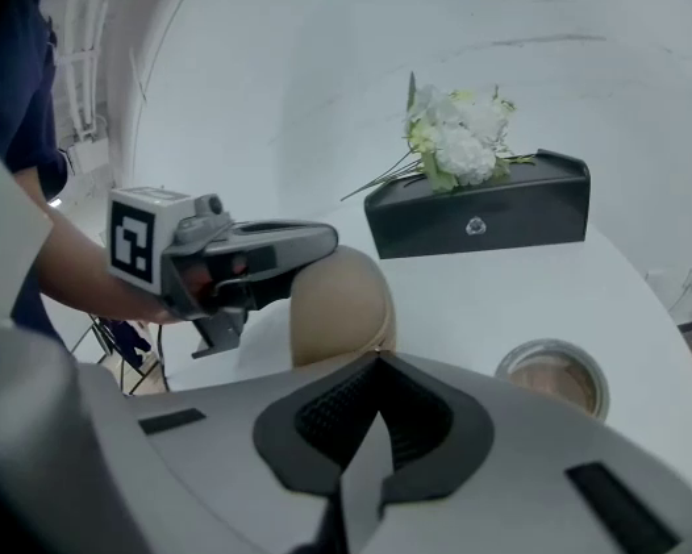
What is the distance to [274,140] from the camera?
61.4 cm

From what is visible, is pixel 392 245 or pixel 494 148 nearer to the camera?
pixel 494 148

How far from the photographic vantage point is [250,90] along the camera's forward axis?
0.521 meters

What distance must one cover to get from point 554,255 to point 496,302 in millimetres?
86

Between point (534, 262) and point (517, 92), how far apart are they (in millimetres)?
423

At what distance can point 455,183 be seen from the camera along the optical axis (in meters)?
0.168

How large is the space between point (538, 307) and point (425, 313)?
9.2 centimetres

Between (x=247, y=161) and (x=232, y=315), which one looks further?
(x=247, y=161)

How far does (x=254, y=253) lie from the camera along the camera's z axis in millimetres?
152

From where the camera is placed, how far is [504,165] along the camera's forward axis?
147mm

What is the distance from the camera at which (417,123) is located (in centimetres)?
14.8

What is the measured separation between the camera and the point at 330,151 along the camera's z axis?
54.3 centimetres

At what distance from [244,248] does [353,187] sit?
513 mm

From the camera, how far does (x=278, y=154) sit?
25.44 inches

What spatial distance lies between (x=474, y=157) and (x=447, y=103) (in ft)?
0.206

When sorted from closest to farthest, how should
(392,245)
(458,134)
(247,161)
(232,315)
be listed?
1. (458,134)
2. (232,315)
3. (392,245)
4. (247,161)

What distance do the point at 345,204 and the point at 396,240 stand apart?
0.452m

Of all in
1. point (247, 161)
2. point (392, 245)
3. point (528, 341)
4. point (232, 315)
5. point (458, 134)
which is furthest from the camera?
point (247, 161)

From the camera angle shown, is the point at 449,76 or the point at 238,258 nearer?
the point at 238,258

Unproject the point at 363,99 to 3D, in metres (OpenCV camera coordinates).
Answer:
(0.030, -0.459, 0.400)

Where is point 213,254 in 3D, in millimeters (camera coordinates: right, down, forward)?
(-102, -15, 142)

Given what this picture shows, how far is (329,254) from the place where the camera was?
17.6cm

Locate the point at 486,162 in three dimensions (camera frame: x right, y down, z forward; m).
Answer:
(0.126, -0.104, 0.136)
